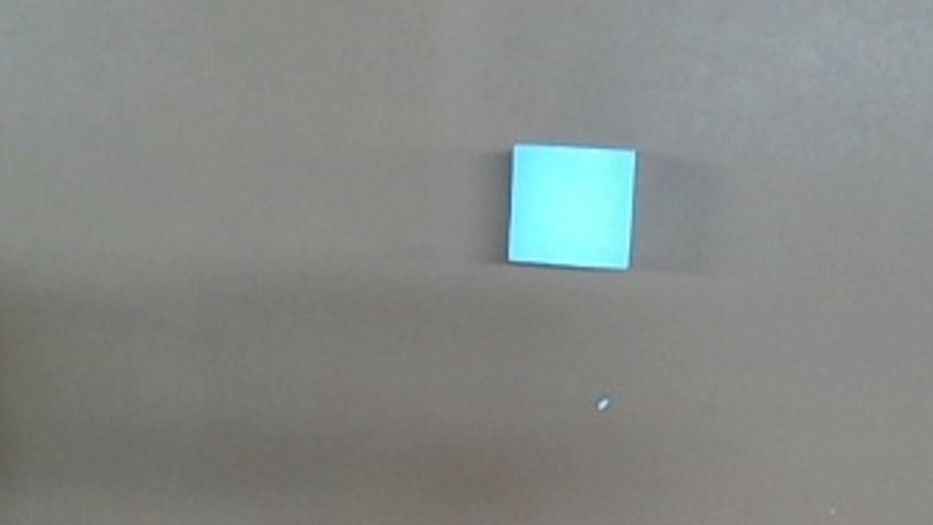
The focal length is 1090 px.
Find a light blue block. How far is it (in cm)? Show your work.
Position in the image: (569, 192)
Opposite edges: (513, 203), (631, 210)
Size in the image = sqrt((631 - 513)**2 + (210 - 203)**2) = 118 px
True size ~ 5.9 cm
Depth = focal length * true size / size in the image = 1090 * 5.9 / 118 = 54.5 cm
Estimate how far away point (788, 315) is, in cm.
60.7
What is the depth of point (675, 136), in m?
0.59
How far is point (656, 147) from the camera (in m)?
0.59
